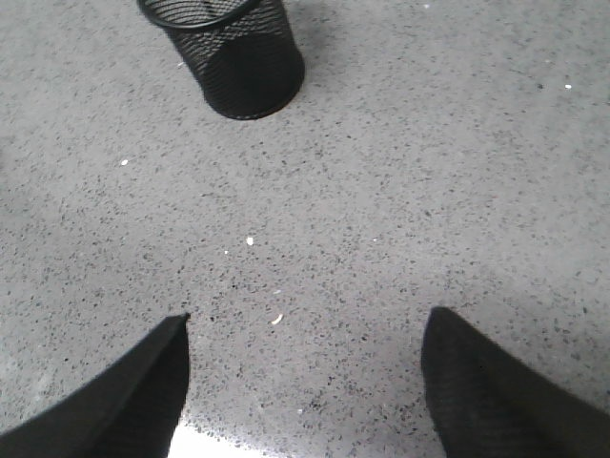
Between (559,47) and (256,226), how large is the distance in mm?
244

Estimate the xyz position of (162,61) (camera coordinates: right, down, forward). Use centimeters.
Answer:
(-12.1, -13.1, 39.0)

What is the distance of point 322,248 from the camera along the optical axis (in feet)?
0.986

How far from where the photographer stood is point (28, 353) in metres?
0.307

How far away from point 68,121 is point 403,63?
0.884ft

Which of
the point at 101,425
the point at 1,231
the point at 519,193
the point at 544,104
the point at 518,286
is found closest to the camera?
the point at 101,425

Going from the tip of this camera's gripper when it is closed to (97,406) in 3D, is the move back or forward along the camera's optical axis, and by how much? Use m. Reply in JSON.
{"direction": "back", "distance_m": 0.042}

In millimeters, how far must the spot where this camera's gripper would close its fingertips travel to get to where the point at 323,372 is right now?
164

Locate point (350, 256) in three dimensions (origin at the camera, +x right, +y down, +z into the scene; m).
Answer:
(0.026, 0.023, 0.295)

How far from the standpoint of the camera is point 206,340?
29.0 cm

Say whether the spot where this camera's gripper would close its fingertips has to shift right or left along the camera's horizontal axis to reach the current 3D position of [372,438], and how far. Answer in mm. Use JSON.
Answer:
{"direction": "right", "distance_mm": 34}

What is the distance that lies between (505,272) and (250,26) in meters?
0.209

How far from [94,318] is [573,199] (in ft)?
1.019

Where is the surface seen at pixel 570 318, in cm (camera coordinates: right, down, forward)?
(14.4, 5.4, 25.9)

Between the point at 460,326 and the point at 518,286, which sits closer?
the point at 460,326

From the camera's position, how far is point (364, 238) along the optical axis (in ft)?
0.978

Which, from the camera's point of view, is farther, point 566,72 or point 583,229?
point 566,72

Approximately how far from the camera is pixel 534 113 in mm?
312

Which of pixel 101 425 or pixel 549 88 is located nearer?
pixel 101 425

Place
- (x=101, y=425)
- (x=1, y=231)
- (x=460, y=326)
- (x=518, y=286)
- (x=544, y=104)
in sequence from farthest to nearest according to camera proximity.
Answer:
(x=1, y=231)
(x=544, y=104)
(x=518, y=286)
(x=460, y=326)
(x=101, y=425)

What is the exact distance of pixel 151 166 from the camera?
0.349m

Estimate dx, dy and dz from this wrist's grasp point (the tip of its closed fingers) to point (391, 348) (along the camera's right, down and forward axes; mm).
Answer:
(47, 43, 152)

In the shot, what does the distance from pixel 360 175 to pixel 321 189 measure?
1.11 inches

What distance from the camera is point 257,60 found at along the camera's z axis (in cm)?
30.9

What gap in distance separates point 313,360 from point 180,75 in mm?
249

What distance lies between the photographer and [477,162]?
1.000ft

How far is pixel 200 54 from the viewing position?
293 mm
